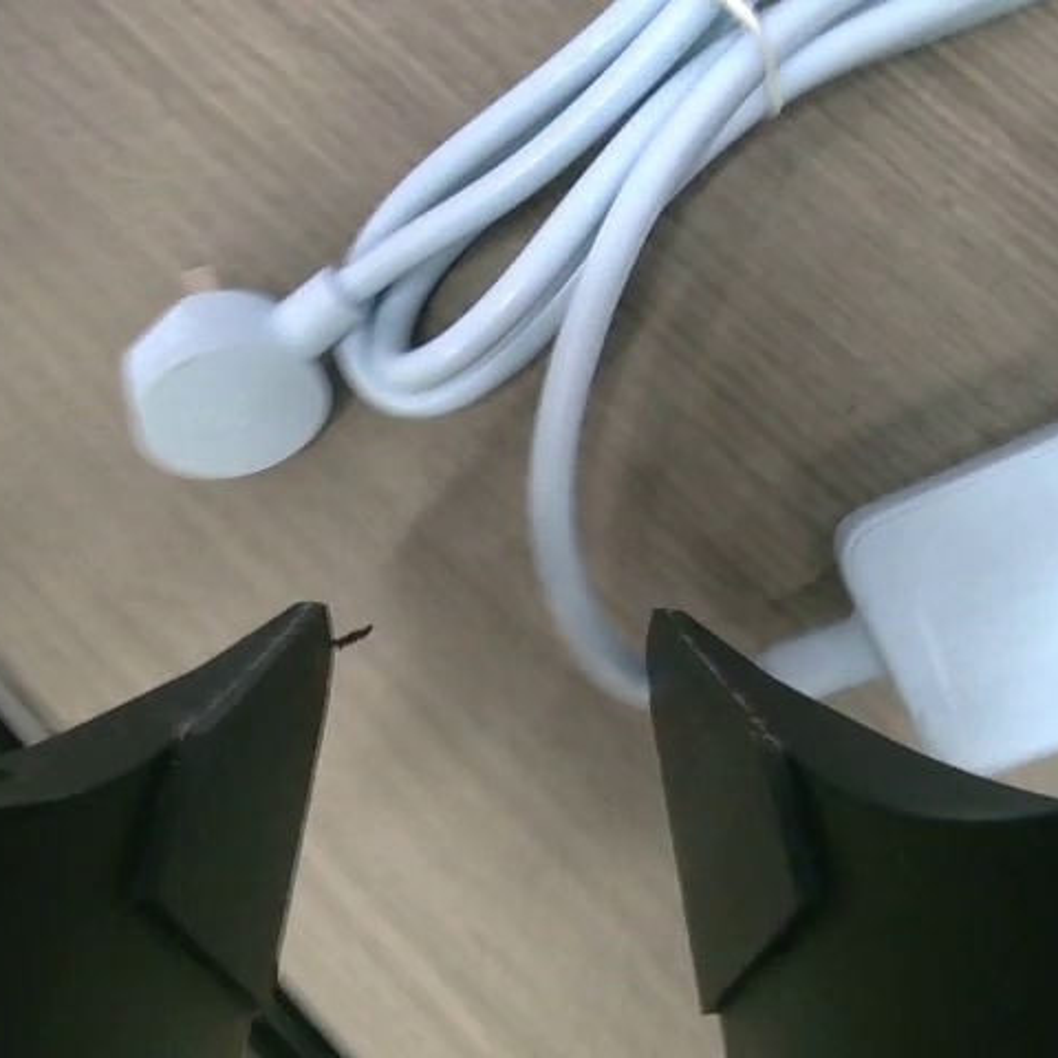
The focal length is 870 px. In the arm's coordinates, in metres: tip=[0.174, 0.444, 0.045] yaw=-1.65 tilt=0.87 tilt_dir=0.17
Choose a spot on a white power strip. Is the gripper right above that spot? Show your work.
White power strip: at (1023, 585)
Going straight down, the gripper lands at: (524, 612)
Gap right in the picture ≈ 0.082 m
Gap up in the picture ≈ 0.012 m
Picture right, in the arm's axes = (cos(yaw), sin(yaw)) = (cos(-1.65), sin(-1.65)) = (-0.079, -0.997)
Picture up, in the arm's axes = (-sin(yaw), cos(yaw)) = (0.997, -0.079)
Move = gap right * picture right + gap up * picture up = 0.082 * (-0.079, -0.997) + 0.012 * (0.997, -0.079) = (0.005, -0.083) m
Goal = tip + move = (0.174, 0.444) + (0.005, -0.083) = (0.179, 0.361) m
Distance to move = sqrt(0.005^2 + (-0.083)^2) = 0.083 m
Lined up (within 0.02 m)? 0.083 >= 0.02, so no
